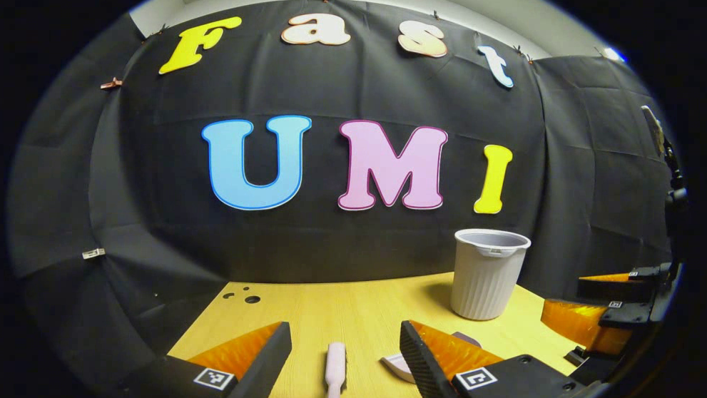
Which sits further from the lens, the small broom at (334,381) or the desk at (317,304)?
Of the desk at (317,304) and the small broom at (334,381), the one with the larger depth is the desk.
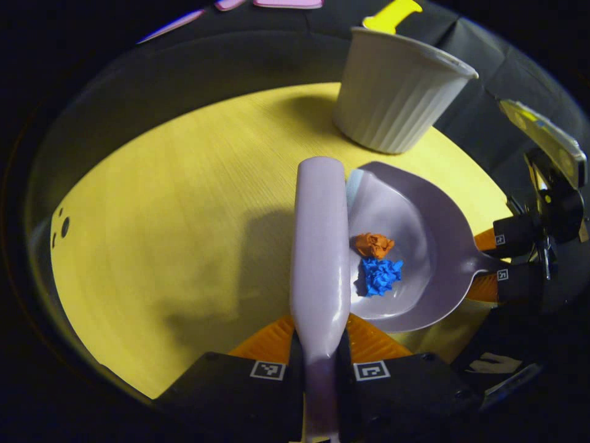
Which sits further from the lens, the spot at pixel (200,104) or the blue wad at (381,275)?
Of the blue wad at (381,275) and the spot at pixel (200,104), the one with the larger depth is the spot at pixel (200,104).
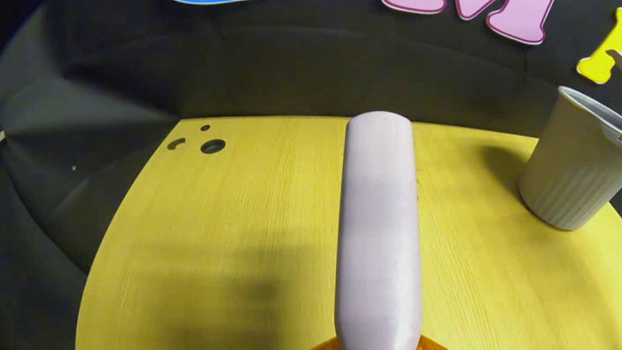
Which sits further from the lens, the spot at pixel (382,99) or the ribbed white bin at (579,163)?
Of the ribbed white bin at (579,163) and the spot at pixel (382,99), the one with the larger depth is the spot at pixel (382,99).
